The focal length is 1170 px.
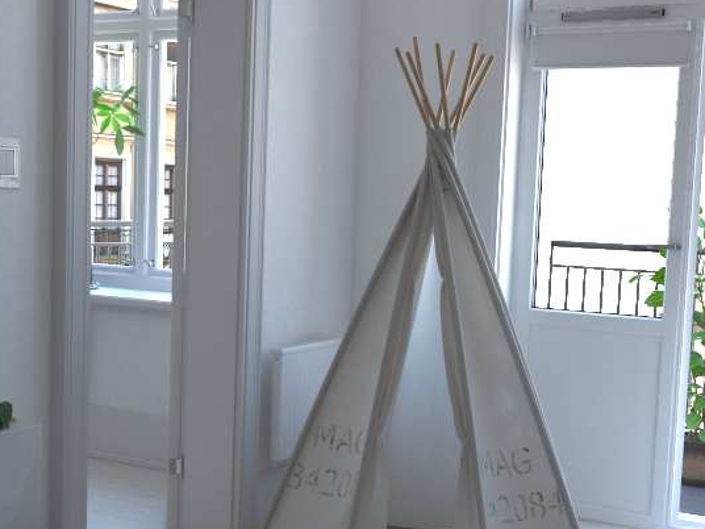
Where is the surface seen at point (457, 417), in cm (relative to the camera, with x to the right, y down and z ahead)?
(31, 45, 340)

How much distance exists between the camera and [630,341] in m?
4.19

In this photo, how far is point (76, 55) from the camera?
3115 mm

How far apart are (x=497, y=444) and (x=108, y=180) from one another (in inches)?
113

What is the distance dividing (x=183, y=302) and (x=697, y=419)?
7.59 ft

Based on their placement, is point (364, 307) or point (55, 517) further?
point (364, 307)

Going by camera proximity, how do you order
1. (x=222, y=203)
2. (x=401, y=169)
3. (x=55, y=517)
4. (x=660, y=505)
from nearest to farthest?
(x=55, y=517) → (x=222, y=203) → (x=660, y=505) → (x=401, y=169)

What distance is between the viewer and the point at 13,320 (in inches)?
119

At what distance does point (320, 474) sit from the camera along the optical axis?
3.58 metres

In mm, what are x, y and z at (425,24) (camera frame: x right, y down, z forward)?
(273, -895, 4410)

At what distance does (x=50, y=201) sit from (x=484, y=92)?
178cm

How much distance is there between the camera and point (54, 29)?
310 cm

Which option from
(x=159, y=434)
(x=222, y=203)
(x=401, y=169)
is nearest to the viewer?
(x=222, y=203)

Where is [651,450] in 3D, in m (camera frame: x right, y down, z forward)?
(1.07, 0.67, 4.16)

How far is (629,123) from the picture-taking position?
4.18 m

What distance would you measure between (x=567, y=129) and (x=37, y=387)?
2.17 metres

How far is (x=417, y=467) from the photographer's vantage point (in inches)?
164

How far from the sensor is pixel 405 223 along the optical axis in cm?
369

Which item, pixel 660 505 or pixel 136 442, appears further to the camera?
pixel 136 442

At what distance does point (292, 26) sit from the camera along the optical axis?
412 centimetres

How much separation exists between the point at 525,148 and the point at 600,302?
0.63 m

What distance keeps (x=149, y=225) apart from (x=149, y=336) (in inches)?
25.3

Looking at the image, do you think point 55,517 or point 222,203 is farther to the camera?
point 222,203
